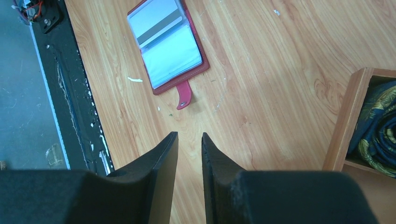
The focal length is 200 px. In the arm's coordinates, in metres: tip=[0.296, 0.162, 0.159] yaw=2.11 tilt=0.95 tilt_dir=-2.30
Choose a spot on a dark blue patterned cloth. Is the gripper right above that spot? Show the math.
Dark blue patterned cloth: at (373, 126)
Spot straight below the gripper: (231, 126)
Offset right in the image ~ 0.137 m
Offset up in the image ~ 0.008 m
Image right, in the arm's axes = (cos(yaw), sin(yaw)) = (cos(2.11), sin(2.11)) = (-0.513, 0.858)
Image up, in the arm's axes = (-sin(yaw), cos(yaw)) = (-0.858, -0.513)
Move = offset right * image right + offset up * image up = 0.137 * (-0.513, 0.858) + 0.008 * (-0.858, -0.513) = (-0.077, 0.113) m
Target = tip + move = (0.296, 0.162) + (-0.077, 0.113) = (0.219, 0.275) m
Length of the move = sqrt((-0.077)**2 + 0.113**2) = 0.137 m
Lined up (within 0.02 m)? 0.137 >= 0.02, so no
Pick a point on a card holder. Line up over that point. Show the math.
Card holder: at (168, 44)
Spot straight below the gripper: (231, 126)
Offset right in the image ~ -0.096 m
Offset up in the image ~ 0.125 m
Image right, in the arm's axes = (cos(yaw), sin(yaw)) = (cos(2.11), sin(2.11)) = (-0.513, 0.858)
Image up, in the arm's axes = (-sin(yaw), cos(yaw)) = (-0.858, -0.513)
Move = offset right * image right + offset up * image up = -0.096 * (-0.513, 0.858) + 0.125 * (-0.858, -0.513) = (-0.058, -0.146) m
Target = tip + move = (0.296, 0.162) + (-0.058, -0.146) = (0.238, 0.016) m
Length of the move = sqrt((-0.058)**2 + (-0.146)**2) = 0.157 m
Lined up already (within 0.02 m)? 0.157 >= 0.02, so no
